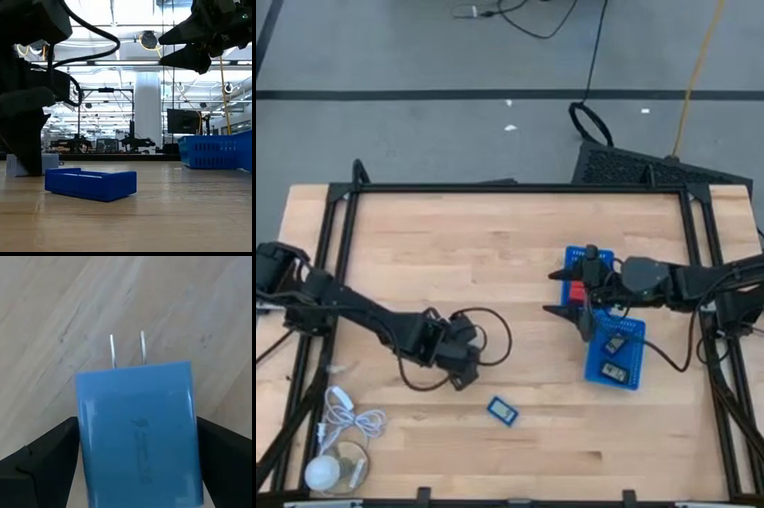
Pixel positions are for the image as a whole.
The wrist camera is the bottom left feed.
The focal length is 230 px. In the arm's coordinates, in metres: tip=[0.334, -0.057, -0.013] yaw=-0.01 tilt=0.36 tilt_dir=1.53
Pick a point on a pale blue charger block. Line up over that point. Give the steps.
Pale blue charger block: pixel (137, 432)
Going straight down, the gripper lands at: (133, 423)
Gap right in the image ≈ -0.001 m
Gap up in the image ≈ 0.001 m
Image right, in the arm's axes = (cos(yaw), sin(yaw)) = (cos(-0.01), sin(-0.01)) = (1.000, -0.010)
Image up, in the arm's axes = (-sin(yaw), cos(yaw)) = (0.010, 1.000)
Move = gap right × image right + gap up × image up = -0.001 × (1.000, -0.010) + 0.001 × (0.010, 1.000) = (-0.001, 0.001) m
Target = tip + move = (0.334, -0.057) + (-0.001, 0.001) = (0.333, -0.056) m
Distance to move = √((-0.001)² + 0.001²) = 0.001 m
Already lined up (within 0.02 m)? 0.001 < 0.02, so yes
